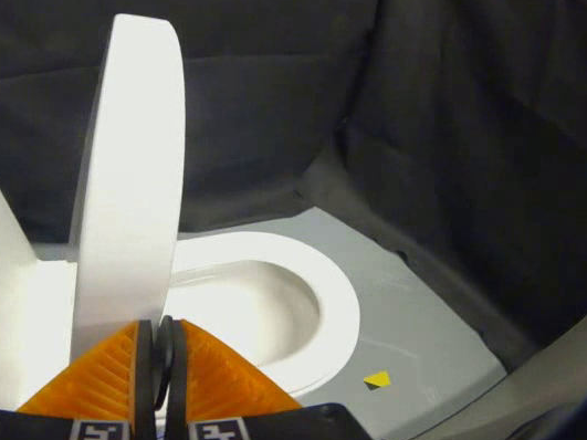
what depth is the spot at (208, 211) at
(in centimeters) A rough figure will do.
~111 cm

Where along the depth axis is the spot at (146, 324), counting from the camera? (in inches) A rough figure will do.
~5 in

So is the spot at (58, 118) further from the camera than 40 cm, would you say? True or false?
True

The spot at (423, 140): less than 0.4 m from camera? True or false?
False

